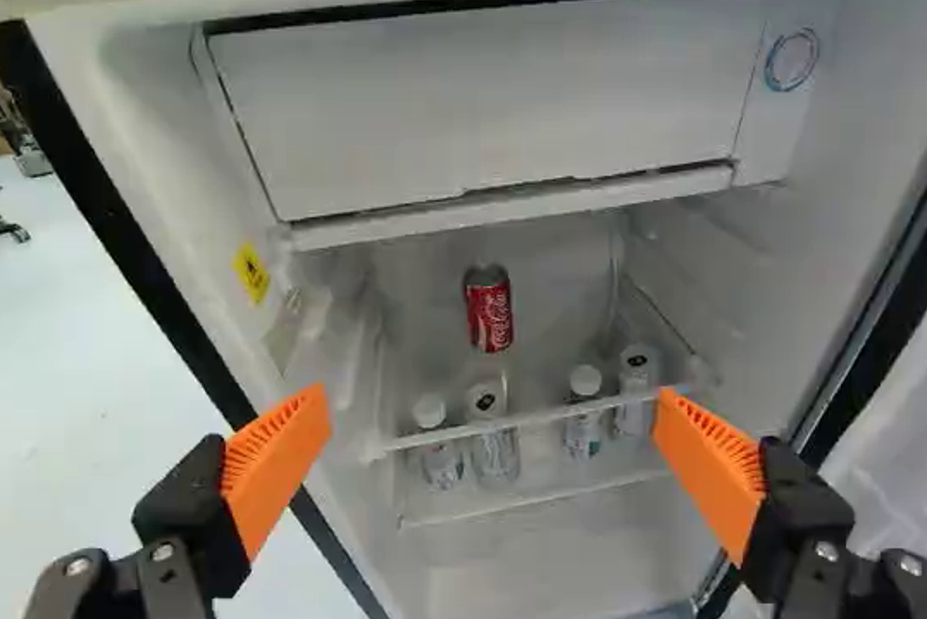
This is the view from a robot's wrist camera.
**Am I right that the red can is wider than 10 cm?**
Nope

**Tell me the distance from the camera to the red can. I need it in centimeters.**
51.8

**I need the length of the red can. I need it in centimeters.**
11.3

